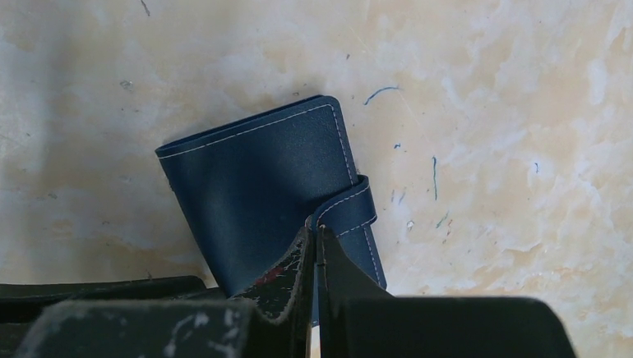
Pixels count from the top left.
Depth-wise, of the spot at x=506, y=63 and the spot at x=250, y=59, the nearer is the spot at x=250, y=59.
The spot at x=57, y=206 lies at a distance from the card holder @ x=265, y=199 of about 86mm.
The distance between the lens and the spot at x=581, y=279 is 236mm.
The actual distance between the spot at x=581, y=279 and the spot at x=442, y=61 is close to 187mm.
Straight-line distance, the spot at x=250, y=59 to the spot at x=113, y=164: 72mm.
